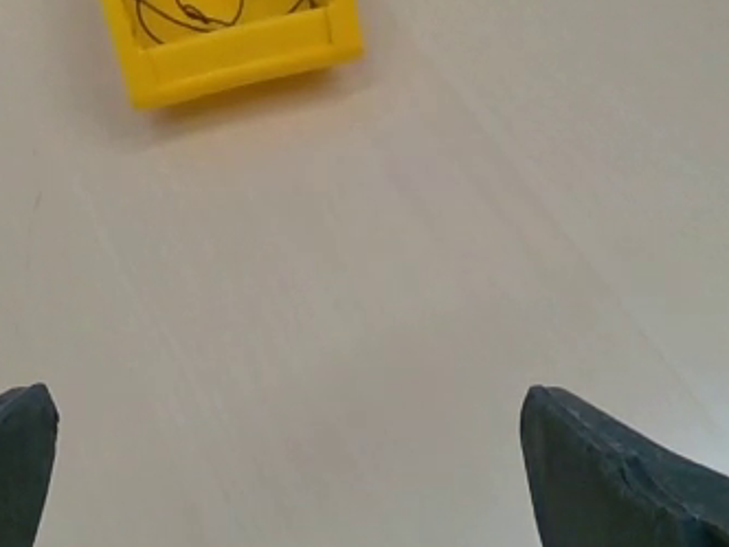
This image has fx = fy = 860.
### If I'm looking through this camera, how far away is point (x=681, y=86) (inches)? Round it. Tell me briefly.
Close to 17in.

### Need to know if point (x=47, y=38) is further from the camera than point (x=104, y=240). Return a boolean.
True

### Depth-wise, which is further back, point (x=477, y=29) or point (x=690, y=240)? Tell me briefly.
Looks like point (x=477, y=29).

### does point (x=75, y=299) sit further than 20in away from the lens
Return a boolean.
False

